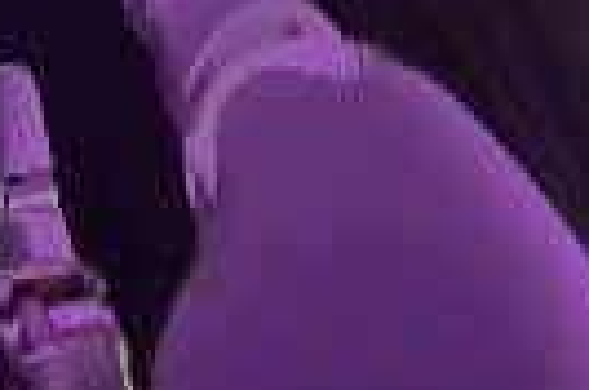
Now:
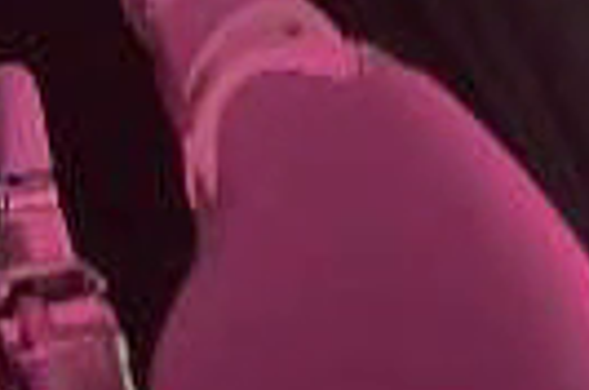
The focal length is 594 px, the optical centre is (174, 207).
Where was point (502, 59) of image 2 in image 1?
[508, 64]
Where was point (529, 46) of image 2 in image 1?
[534, 51]
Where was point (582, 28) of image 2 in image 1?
[588, 34]
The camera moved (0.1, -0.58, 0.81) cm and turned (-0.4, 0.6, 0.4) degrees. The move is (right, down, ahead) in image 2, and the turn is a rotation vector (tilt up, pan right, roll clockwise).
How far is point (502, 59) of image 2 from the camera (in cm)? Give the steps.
Match in image 1: (508, 64)
Lens distortion: too large to triangulate
Depth ≈ 99.7 cm
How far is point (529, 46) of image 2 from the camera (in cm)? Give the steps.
Match in image 1: (534, 51)
Lens distortion: too large to triangulate
Depth ≈ 105.4 cm
